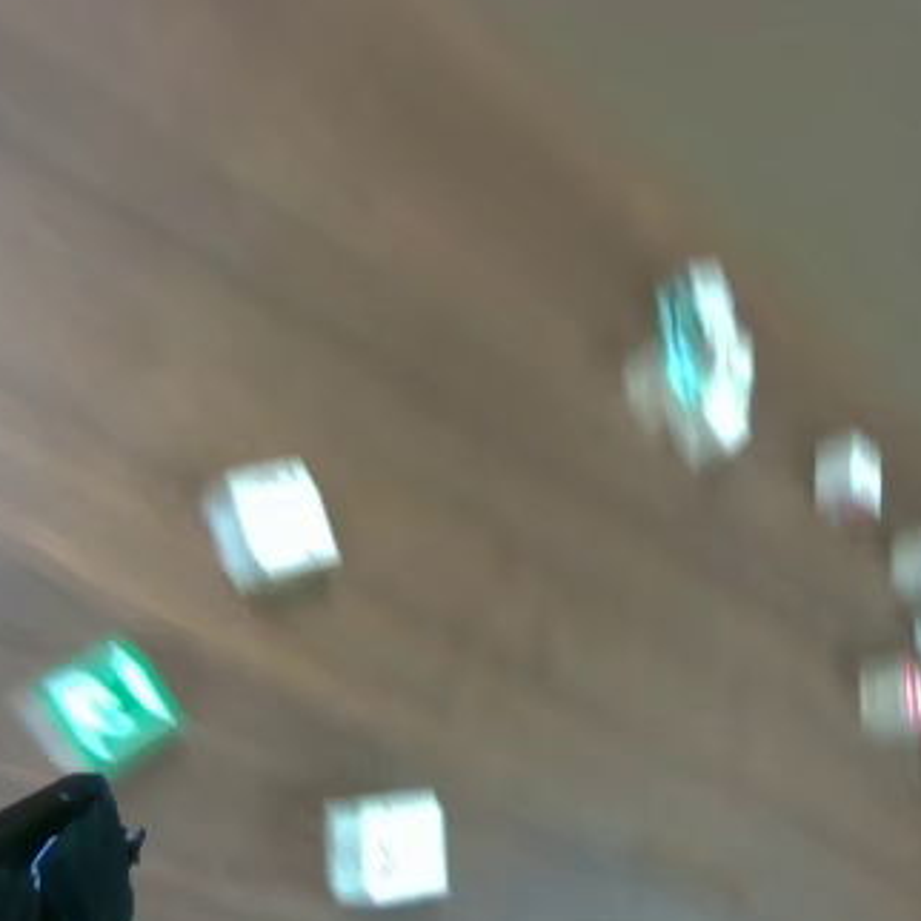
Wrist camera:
Look at the green cube seen at x=101, y=707: is the plain pale cube seen at x=387, y=830 to its left or its right in the photo?
right

Would going 30 cm forward take the gripper's fingertips beyond the plain pale cube seen at x=387, y=830?
yes

What's the vertical direction in the image for the gripper to retreat from the plain pale cube seen at x=387, y=830?
up

